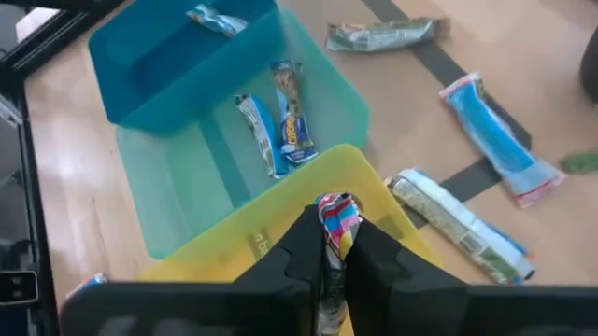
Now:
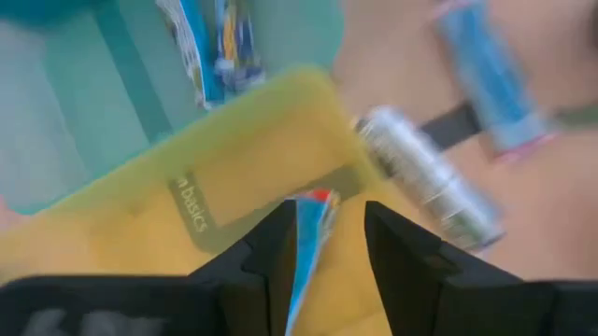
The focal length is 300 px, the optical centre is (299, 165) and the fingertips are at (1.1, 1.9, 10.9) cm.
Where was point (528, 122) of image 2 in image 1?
[536, 169]
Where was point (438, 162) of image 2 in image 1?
[463, 207]
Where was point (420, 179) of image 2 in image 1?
[449, 221]
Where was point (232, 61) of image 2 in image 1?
[293, 144]
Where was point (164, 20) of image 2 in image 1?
[246, 122]
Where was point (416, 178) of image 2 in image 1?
[445, 221]
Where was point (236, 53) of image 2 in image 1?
[296, 138]
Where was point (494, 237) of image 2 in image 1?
[525, 274]
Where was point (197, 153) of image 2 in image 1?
[270, 213]
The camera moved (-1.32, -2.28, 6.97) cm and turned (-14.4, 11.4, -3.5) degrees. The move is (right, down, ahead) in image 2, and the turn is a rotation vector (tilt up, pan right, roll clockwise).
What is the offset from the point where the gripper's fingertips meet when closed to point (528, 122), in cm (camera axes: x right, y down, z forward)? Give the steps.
Match in image 1: (536, 169)
Lens distortion: small
With the camera's turn undone = (536, 169) rotated by (14.4, -11.4, 3.5) degrees = (456, 108)
Shift in x = 456 - 528 = -72 px
Pixels from centre = 456 - 299 = 157 px
Depth = (focal length * move right - pixels from centre * move ahead) / shift = (300 * (-1.32) - 157 * 6.97) / (-72) = (-396 - 1094.29) / (-72) = -1490.29 / (-72) = 20.7 cm
Right of the camera ~ 16.1 cm
Down from the camera ~ -3.0 cm
From the fingertips = (right, down, depth) - fingertips = (16.1, -3.0, 20.7) - (1.1, 1.9, 10.9) = (15.0, -4.9, 9.8) cm
Between the fingers? no
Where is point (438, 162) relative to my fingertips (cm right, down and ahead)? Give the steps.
Match in image 1: (463, 207)
Lens distortion: small
With the camera's turn undone = (463, 207) rotated by (14.4, -11.4, 3.5) degrees = (391, 138)
Shift in x = 391 - 438 = -47 px
Pixels from centre = 391 - 299 = 92 px
Depth = (focal length * move right - pixels from centre * move ahead) / shift = (300 * (-1.32) - 92 * 6.97) / (-47) = (-396 - 641.24) / (-47) = -1037.24 / (-47) = 22.1 cm
Right of the camera ~ 10.4 cm
Down from the camera ~ -0.2 cm
From the fingertips = (right, down, depth) - fingertips = (10.4, -0.2, 22.1) - (1.1, 1.9, 10.9) = (9.3, -2.1, 11.2) cm
Between the fingers? no
